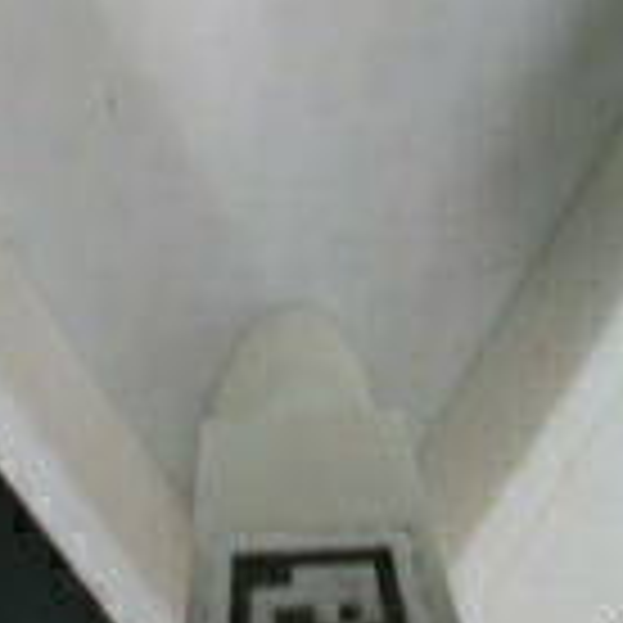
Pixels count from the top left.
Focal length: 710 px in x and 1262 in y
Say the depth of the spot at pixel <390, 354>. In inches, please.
Roughly 5.5 inches.
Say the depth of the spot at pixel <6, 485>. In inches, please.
Roughly 5.3 inches.
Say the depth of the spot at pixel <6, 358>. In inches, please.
Roughly 4.3 inches.
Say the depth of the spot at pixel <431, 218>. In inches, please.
Roughly 5.4 inches.
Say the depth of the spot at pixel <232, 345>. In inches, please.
Roughly 5.3 inches.
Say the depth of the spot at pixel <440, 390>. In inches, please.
Roughly 5.6 inches.
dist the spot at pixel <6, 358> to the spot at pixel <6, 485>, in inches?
Roughly 1.3 inches.
